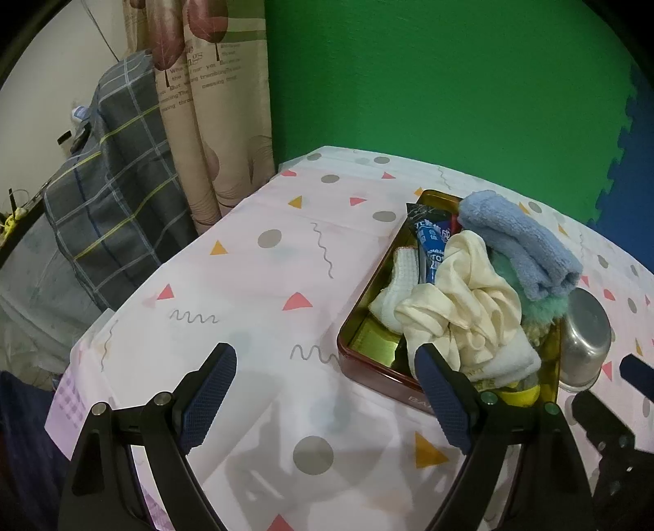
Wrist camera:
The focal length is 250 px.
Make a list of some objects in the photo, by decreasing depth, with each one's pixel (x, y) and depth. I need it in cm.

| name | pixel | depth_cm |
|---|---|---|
| white folded cloth | [405, 273] | 21.6 |
| blue toothpaste tube | [431, 226] | 21.0 |
| brown metal tin box | [366, 349] | 20.8 |
| yellow object | [426, 455] | 14.3 |
| blue folded towel | [525, 246] | 13.2 |
| yellow object | [527, 398] | 12.9 |
| white folded cloth | [470, 311] | 12.6 |

